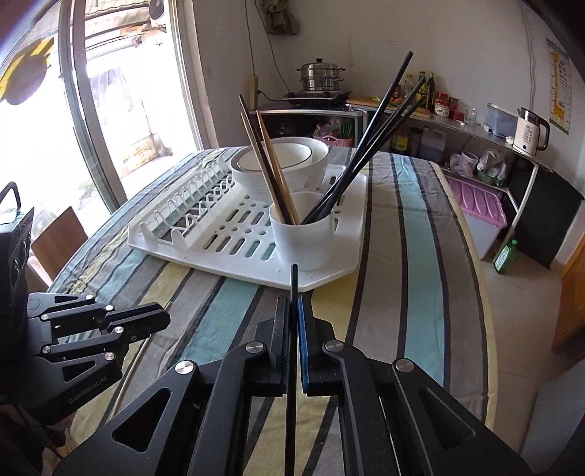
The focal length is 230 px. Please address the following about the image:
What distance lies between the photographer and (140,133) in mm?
2613

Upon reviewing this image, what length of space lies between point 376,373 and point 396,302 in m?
0.168

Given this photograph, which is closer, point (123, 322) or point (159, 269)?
point (123, 322)

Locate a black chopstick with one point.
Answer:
(293, 282)

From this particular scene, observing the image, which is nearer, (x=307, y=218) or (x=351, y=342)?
(x=351, y=342)

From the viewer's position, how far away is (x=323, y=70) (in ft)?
3.277

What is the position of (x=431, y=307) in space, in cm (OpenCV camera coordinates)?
(15.0, 6.5, 20.1)

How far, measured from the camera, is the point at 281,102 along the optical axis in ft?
4.403

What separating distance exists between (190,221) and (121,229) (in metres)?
0.191

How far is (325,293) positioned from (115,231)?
0.444 meters

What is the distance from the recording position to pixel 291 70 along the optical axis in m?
1.304

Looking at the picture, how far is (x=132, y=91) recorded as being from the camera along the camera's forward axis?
1691 mm

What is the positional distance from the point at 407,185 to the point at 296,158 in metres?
0.215

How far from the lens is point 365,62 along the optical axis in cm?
105.5

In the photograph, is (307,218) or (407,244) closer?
(307,218)

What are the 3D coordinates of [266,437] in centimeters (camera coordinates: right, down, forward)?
(-2.0, 15.4, 13.2)

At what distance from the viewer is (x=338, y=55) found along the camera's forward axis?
110.3 centimetres

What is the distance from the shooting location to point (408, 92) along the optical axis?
1.023 m
